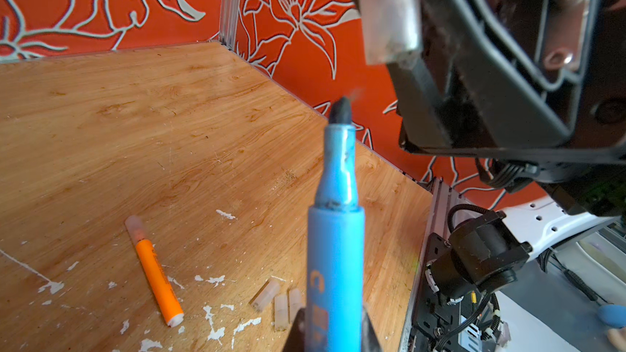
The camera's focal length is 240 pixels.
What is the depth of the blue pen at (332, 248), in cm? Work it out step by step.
Actual size: about 1.4 cm
Edge pixels: (307, 248), (363, 250)
Apparent size = sqrt((363 - 307)^2 + (250 - 248)^2) = 56 px
Depth = focal length * actual size / apparent size = 240 * 1.4 / 56 = 6.0 cm
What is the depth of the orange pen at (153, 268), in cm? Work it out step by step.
Actual size: about 13.4 cm
Edge pixels: (132, 216), (177, 325)
Apparent size = sqrt((177 - 132)^2 + (325 - 216)^2) = 118 px
Depth = focal length * actual size / apparent size = 240 * 13.4 / 118 = 27.3 cm
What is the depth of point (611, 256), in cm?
63.3
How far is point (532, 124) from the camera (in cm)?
7.9
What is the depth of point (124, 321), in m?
0.239
